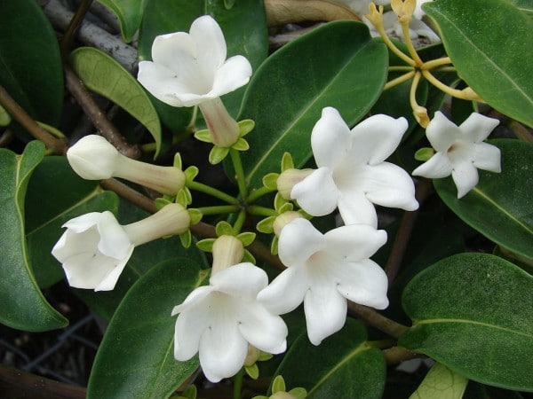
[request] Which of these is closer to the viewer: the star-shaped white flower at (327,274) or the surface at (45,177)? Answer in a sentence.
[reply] I'd say the star-shaped white flower at (327,274).
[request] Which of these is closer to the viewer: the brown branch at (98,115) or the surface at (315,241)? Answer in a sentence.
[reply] I'd say the surface at (315,241).
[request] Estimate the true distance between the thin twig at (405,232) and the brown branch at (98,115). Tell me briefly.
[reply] Close to 0.118 m.
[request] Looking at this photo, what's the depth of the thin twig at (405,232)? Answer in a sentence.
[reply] That's 0.354 m.
